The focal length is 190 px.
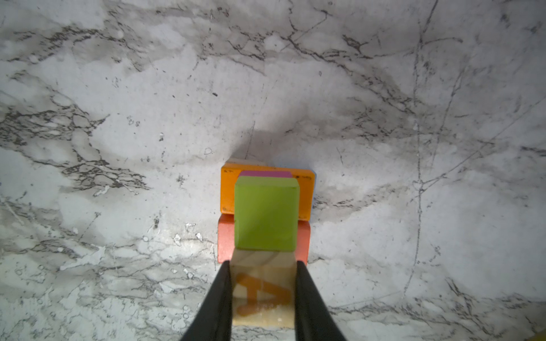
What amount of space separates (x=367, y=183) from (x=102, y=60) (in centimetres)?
20.9

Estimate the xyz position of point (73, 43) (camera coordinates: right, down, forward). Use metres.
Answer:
(-0.133, -0.079, 0.132)

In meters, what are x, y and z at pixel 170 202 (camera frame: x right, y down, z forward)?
(-0.076, 0.028, 0.152)

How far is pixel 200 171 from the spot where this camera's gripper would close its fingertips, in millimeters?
85

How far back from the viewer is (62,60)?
0.442ft

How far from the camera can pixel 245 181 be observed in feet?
0.295

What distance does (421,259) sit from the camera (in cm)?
15.6

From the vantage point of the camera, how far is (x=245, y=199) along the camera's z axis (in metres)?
0.087

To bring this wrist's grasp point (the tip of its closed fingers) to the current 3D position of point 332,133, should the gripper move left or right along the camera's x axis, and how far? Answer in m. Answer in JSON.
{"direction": "right", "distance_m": 0.050}

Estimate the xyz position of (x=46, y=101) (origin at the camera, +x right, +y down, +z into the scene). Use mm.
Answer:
(-161, -43, 140)

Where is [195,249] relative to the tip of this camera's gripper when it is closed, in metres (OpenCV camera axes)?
(-0.057, 0.016, 0.065)

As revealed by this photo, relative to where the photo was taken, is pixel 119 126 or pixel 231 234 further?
pixel 119 126

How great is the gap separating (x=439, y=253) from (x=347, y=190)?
0.303 feet

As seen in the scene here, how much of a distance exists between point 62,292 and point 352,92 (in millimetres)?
291

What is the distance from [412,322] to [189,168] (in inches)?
8.99

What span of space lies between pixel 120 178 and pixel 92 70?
0.075m

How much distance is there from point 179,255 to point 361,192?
0.511 ft

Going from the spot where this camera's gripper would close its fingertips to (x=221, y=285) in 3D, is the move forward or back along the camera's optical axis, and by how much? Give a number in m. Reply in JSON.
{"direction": "back", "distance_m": 0.019}

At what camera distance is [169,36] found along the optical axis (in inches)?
5.12

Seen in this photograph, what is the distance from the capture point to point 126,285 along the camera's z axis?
0.168 meters

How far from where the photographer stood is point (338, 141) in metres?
0.140

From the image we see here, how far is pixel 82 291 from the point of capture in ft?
0.560

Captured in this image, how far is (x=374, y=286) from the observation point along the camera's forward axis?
0.531 ft

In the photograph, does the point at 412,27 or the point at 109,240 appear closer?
the point at 412,27
